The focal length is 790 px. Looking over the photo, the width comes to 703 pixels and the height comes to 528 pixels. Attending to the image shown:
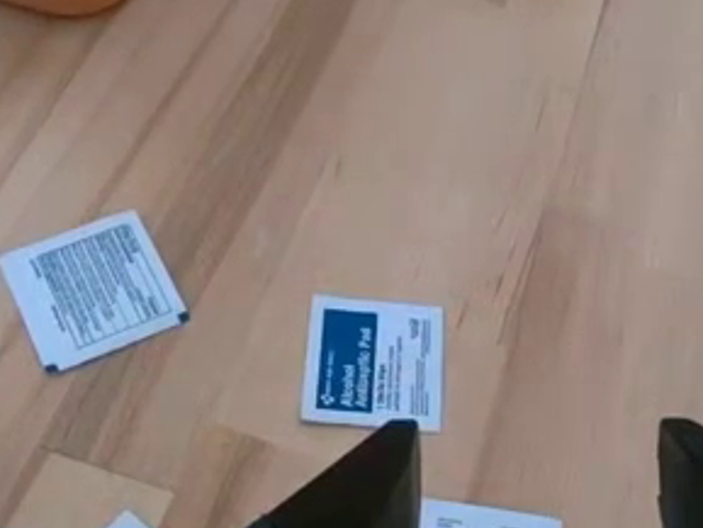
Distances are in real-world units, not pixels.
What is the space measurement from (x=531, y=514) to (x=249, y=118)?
0.636 feet

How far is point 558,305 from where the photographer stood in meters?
0.31

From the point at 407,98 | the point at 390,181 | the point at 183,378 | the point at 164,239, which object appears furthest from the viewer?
the point at 407,98

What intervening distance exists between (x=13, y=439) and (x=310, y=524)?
0.22m

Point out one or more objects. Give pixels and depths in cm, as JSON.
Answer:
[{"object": "packet", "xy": [375, 361], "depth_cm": 29.0}]

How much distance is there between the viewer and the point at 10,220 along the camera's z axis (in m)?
0.30

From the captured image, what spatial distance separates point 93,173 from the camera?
1.043ft

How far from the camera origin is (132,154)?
1.061ft

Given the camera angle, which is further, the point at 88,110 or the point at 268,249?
the point at 88,110

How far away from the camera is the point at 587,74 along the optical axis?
14.70 inches

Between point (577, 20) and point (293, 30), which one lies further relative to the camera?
point (577, 20)

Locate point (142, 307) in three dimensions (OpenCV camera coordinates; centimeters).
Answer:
(-7.2, 1.6, 29.1)

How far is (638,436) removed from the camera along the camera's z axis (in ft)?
0.93

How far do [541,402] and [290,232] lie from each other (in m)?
0.12

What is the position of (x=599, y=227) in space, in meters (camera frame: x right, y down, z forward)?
(0.107, -0.016, 0.330)

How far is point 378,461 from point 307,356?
201 mm

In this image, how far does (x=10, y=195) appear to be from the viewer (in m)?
0.31

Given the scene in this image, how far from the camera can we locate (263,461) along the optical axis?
0.27 meters
